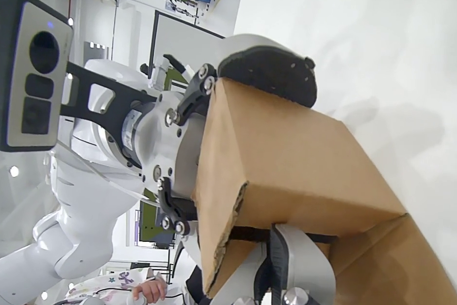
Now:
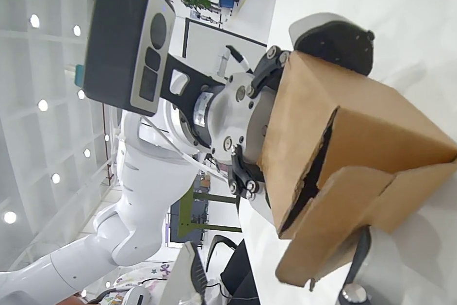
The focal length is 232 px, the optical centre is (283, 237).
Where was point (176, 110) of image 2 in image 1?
[101, 129]
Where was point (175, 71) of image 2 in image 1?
[97, 86]
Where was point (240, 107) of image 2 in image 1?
[168, 133]
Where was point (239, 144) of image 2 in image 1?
[167, 177]
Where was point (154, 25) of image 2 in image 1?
[36, 46]
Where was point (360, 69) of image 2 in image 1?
[302, 100]
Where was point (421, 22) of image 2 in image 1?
[376, 49]
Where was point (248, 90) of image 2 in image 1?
[175, 116]
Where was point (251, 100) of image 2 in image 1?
[178, 128]
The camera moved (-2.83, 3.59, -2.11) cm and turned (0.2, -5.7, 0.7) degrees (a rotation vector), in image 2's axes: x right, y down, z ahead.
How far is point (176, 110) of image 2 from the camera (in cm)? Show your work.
In image 1: (101, 129)
Lens distortion: too large to triangulate
Depth: about 20.9 cm
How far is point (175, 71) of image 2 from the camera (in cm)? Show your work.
In image 1: (97, 86)
Lens distortion: too large to triangulate
Depth: about 18.3 cm
